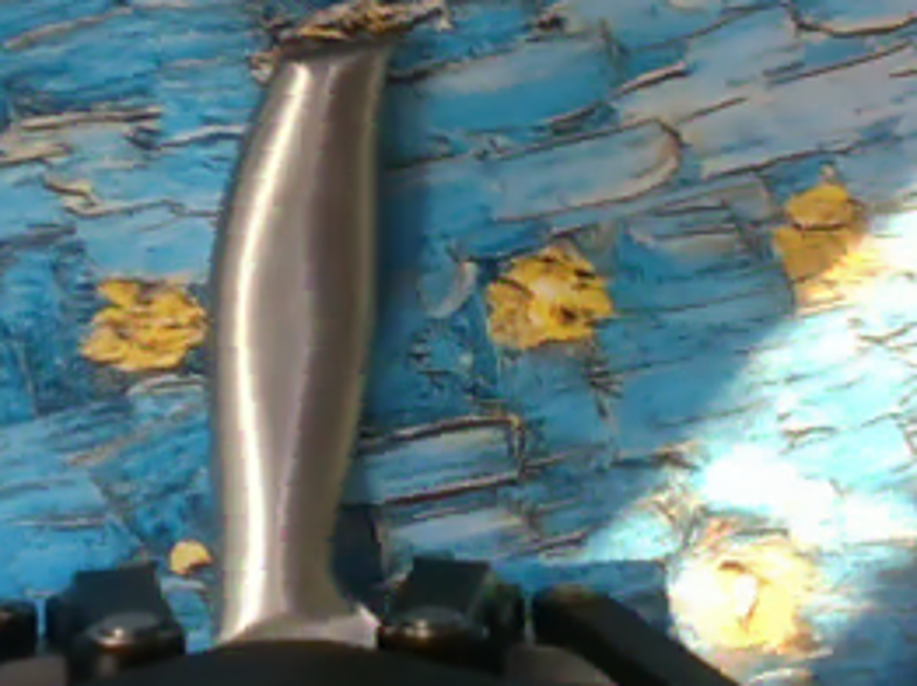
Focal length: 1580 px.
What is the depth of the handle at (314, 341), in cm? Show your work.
Actual span ≈ 3.0 cm
Edges: (213, 338), (370, 343)
Span in pixels = √((370 - 213)² + (343 - 338)²) = 157 px
Depth = focal length · actual span / span in pixels = 1580 · 3.0 / 157 = 30.2 cm
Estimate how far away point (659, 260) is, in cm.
31.0
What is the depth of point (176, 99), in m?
0.31
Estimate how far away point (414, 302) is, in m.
0.32
